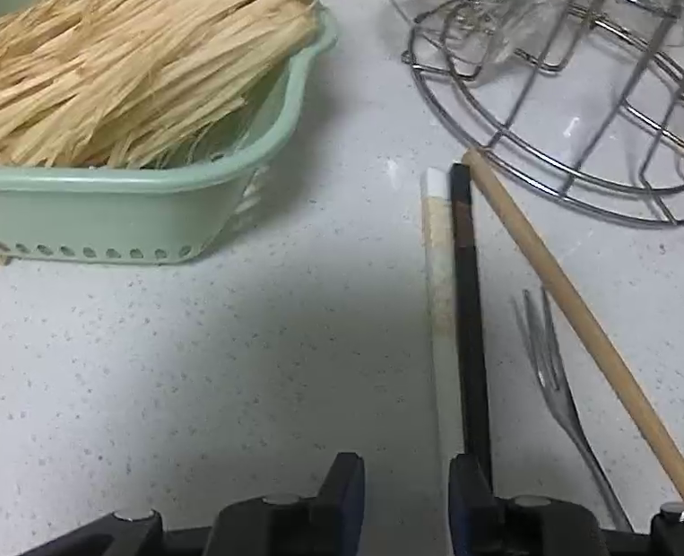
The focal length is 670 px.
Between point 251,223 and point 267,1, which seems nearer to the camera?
point 267,1

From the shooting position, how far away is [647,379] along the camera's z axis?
209 mm

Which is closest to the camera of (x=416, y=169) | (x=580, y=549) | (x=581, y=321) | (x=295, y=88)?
(x=580, y=549)

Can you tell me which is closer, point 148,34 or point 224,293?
point 148,34

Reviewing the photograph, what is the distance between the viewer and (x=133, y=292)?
19.7 cm

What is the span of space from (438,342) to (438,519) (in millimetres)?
56

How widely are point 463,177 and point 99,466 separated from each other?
0.159 m

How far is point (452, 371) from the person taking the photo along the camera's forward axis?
0.198 meters

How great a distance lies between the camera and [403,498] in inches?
6.81

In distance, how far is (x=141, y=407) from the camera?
0.578 ft

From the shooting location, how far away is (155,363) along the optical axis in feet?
0.607

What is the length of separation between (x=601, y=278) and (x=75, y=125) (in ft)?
0.593

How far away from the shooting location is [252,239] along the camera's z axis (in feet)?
0.706

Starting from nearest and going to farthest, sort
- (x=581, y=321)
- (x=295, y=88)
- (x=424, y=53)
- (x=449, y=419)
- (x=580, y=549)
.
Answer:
(x=580, y=549), (x=295, y=88), (x=449, y=419), (x=581, y=321), (x=424, y=53)

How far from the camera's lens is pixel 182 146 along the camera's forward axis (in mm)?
207

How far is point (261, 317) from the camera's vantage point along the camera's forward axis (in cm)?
19.9

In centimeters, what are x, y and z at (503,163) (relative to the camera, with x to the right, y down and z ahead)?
(6.0, -4.4, 24.9)

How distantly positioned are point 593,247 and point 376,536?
13.7cm

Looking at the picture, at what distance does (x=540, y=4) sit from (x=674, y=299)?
120 millimetres

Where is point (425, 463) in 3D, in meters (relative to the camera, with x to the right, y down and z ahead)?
(0.022, 0.051, 0.180)

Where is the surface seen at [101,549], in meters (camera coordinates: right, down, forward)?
(-0.035, 0.037, 0.085)
